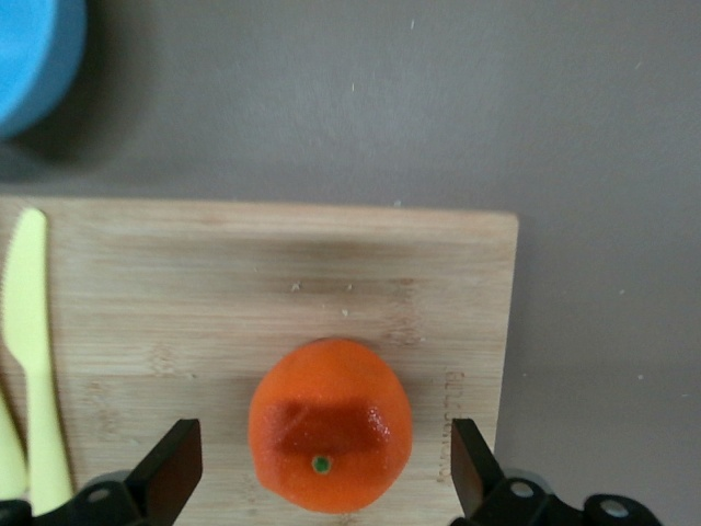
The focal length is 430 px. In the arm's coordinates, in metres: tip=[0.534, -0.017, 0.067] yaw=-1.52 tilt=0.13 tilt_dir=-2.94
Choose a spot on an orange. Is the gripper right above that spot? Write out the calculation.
Orange: at (330, 429)
Spot straight below the gripper: (328, 418)
Error right in the image ≈ 0.001 m
Error up in the image ≈ -0.004 m
Image right, in the arm's axes = (cos(yaw), sin(yaw)) = (cos(-1.52), sin(-1.52)) = (0.051, -0.999)
Image up, in the arm's axes = (-sin(yaw), cos(yaw)) = (0.999, 0.051)
Move = error right · image right + error up · image up = 0.001 · (0.051, -0.999) + (-0.004) · (0.999, 0.051) = (-0.004, -0.001) m
Target = tip + move = (0.534, -0.017) + (-0.004, -0.001) = (0.530, -0.018) m
Distance to move = √((-0.004)² + (-0.001)²) = 0.004 m
Lined up (within 0.02 m)? 0.004 < 0.02, so yes
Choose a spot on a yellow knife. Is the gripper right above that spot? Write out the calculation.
Yellow knife: at (29, 328)
Spot straight below the gripper: (328, 418)
Error right in the image ≈ -0.149 m
Error up in the image ≈ 0.025 m
Image right, in the arm's axes = (cos(yaw), sin(yaw)) = (cos(-1.52), sin(-1.52)) = (0.051, -0.999)
Image up, in the arm's axes = (-sin(yaw), cos(yaw)) = (0.999, 0.051)
Move = error right · image right + error up · image up = -0.149 · (0.051, -0.999) + 0.025 · (0.999, 0.051) = (0.017, 0.150) m
Target = tip + move = (0.534, -0.017) + (0.017, 0.150) = (0.551, 0.133) m
Distance to move = √(0.017² + 0.150²) = 0.151 m
Lined up (within 0.02 m)? 0.151 ≥ 0.02, so no
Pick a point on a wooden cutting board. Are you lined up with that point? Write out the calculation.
Wooden cutting board: at (220, 284)
Spot straight below the gripper: (328, 418)
Error right in the image ≈ -0.054 m
Error up in the image ≈ 0.043 m
Image right, in the arm's axes = (cos(yaw), sin(yaw)) = (cos(-1.52), sin(-1.52)) = (0.051, -0.999)
Image up, in the arm's axes = (-sin(yaw), cos(yaw)) = (0.999, 0.051)
Move = error right · image right + error up · image up = -0.054 · (0.051, -0.999) + 0.043 · (0.999, 0.051) = (0.040, 0.056) m
Target = tip + move = (0.534, -0.017) + (0.040, 0.056) = (0.574, 0.039) m
Distance to move = √(0.040² + 0.056²) = 0.069 m
Lined up (within 0.02 m)? 0.069 ≥ 0.02, so no
